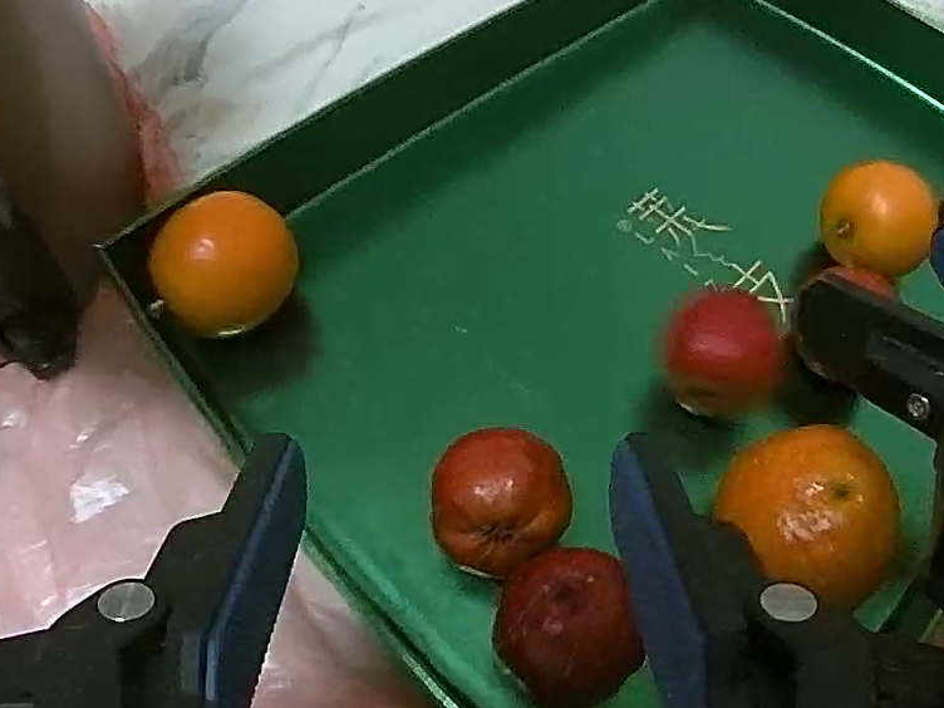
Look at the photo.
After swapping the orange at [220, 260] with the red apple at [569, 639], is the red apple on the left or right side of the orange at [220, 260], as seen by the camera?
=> left
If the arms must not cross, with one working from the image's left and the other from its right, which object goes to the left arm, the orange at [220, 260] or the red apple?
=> the orange
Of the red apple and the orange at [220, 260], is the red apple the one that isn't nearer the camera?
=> no
